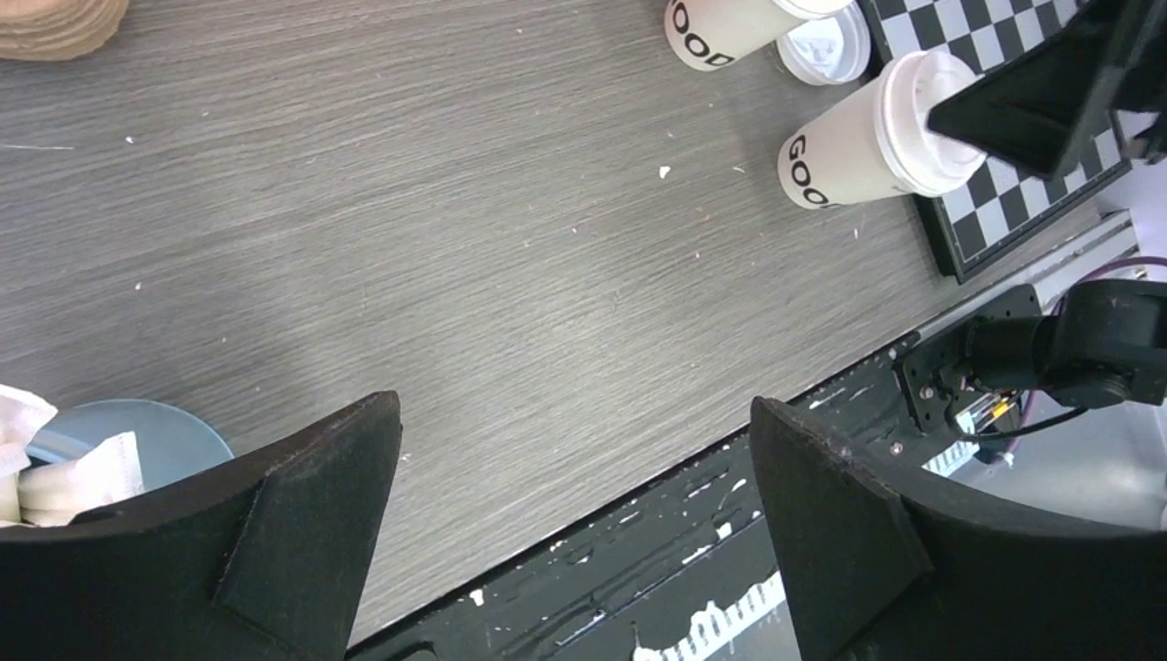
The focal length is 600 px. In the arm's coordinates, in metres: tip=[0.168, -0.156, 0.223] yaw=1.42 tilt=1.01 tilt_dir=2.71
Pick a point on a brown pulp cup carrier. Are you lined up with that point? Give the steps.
Brown pulp cup carrier: at (50, 28)
Going straight down, the gripper lands at: (428, 391)
Offset right in the picture ≈ -0.160 m
Offset up in the picture ≈ 0.144 m
Picture right, in the arm's axes = (cos(yaw), sin(yaw)) = (cos(1.42), sin(1.42)) = (0.150, 0.989)
Picture up, in the arm's axes = (-sin(yaw), cos(yaw)) = (-0.989, 0.150)
Move = offset right * picture right + offset up * picture up = -0.160 * (0.150, 0.989) + 0.144 * (-0.989, 0.150) = (-0.166, -0.137) m
New position = tip + move = (0.168, -0.156) + (-0.166, -0.137) = (0.002, -0.293) m
Length of the move = sqrt((-0.166)^2 + (-0.137)^2) = 0.215 m
Lined up (within 0.02 m)? 0.215 >= 0.02, so no
